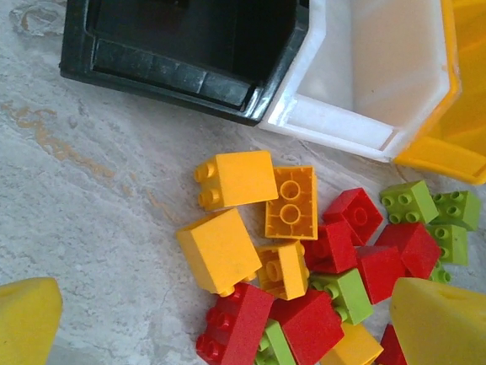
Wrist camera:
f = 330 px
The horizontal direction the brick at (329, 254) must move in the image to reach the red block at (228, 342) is left.
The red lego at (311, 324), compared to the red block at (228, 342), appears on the right side in the image.
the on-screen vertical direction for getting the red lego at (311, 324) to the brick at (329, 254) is up
